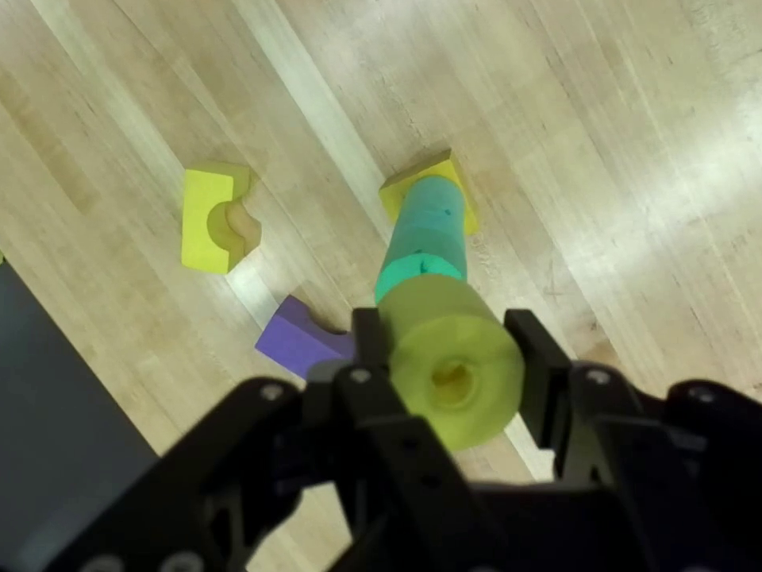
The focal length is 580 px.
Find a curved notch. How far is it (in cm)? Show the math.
Location: (303, 338)
Edges: (289, 370), (320, 325)
Span in pixels = √((320 − 289)² + (370 − 325)²) = 55 px
True span ≈ 4.2 cm
Distance = focal length × true span ÷ span in pixels = 580 × 4.2 ÷ 55 = 44.3 cm
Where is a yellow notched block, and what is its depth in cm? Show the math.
Location: (205, 222)
Edges: (211, 272), (218, 163)
Span in pixels = √((218 − 211)² + (272 − 163)²) = 109 px
True span ≈ 8.0 cm
Distance = focal length × true span ÷ span in pixels = 580 × 8.0 ÷ 109 = 42.6 cm
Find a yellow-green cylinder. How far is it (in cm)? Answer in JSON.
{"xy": [455, 385], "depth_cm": 15.2}
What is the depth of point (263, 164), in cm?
44.2
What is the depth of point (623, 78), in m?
0.37
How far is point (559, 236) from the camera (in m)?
0.41
